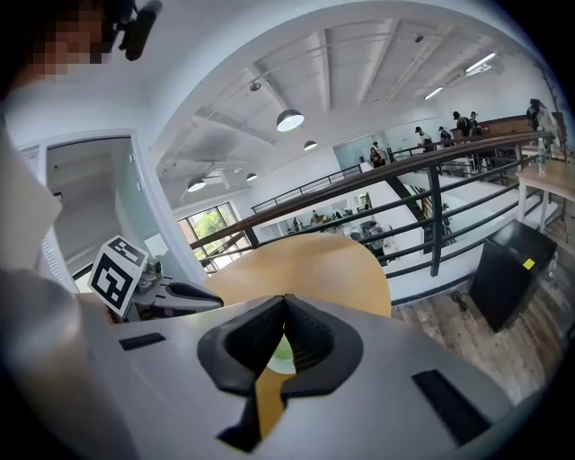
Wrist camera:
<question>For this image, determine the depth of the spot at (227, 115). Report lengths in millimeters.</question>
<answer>Depth: 2876 mm.</answer>
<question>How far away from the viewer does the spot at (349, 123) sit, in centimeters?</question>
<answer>It's roughly 457.4 cm from the lens.</answer>
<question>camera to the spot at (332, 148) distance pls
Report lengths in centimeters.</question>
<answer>I'd estimate 517.2 cm.</answer>
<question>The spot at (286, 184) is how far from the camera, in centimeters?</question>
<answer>607.9 cm.</answer>
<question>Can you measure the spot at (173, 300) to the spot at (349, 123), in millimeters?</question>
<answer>Roughly 6798 mm in a straight line.</answer>
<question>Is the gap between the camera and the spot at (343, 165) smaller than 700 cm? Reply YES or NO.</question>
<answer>YES.</answer>
